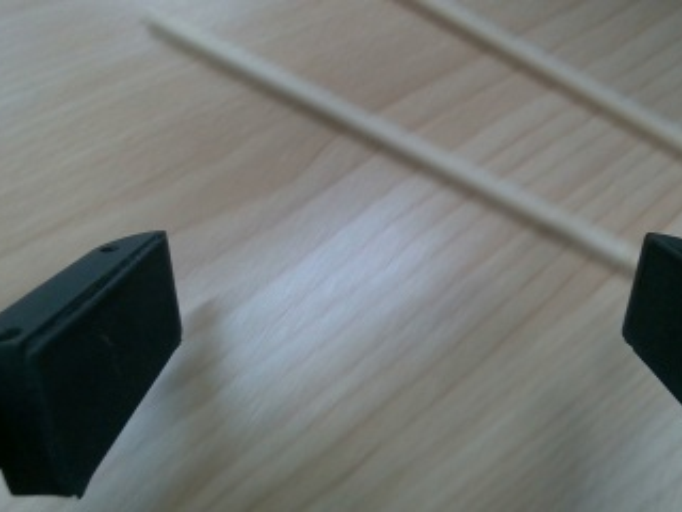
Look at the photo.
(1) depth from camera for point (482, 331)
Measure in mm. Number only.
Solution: 115
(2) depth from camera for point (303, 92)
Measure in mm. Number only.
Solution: 140
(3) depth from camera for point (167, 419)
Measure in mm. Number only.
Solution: 106
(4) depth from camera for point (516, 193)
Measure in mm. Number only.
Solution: 129
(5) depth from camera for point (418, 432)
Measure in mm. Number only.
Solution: 106
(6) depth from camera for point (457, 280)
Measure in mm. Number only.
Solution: 120
